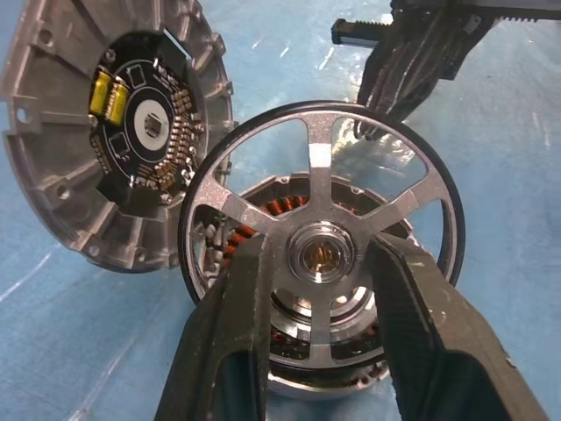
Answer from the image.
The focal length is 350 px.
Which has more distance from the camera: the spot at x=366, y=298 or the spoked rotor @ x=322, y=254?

The spot at x=366, y=298

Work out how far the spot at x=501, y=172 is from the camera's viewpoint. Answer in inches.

9.5in

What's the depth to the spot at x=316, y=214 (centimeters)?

9.5cm

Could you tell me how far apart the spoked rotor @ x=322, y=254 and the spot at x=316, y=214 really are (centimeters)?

1.2cm

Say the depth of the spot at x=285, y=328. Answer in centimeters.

11.9cm

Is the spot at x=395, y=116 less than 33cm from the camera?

Yes

